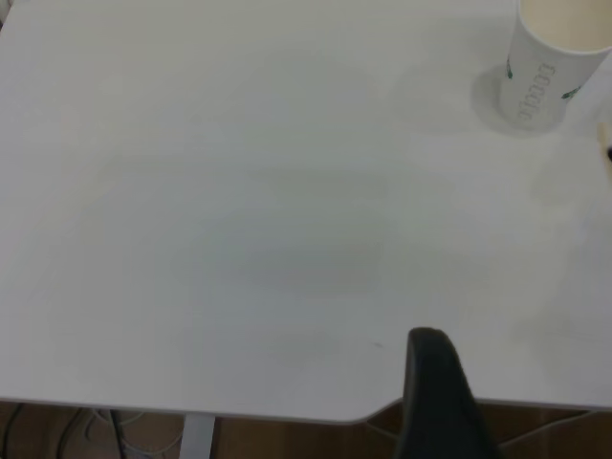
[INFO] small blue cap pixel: Small blue cap not visible.
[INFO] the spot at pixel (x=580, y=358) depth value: 46 cm.
